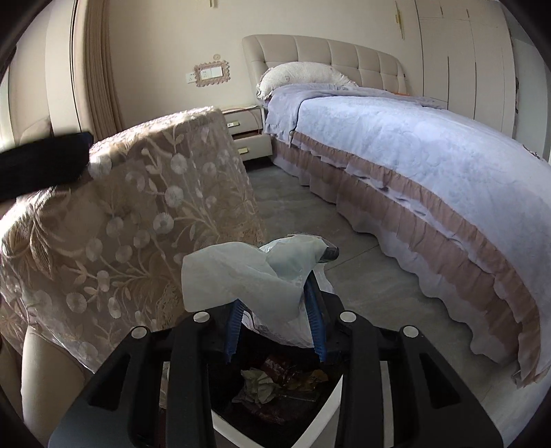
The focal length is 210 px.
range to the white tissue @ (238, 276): 10 centimetres
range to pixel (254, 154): 132 centimetres
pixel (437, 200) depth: 41 centimetres
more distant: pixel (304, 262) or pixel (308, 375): pixel (308, 375)
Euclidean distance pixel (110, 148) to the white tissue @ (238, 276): 18 centimetres
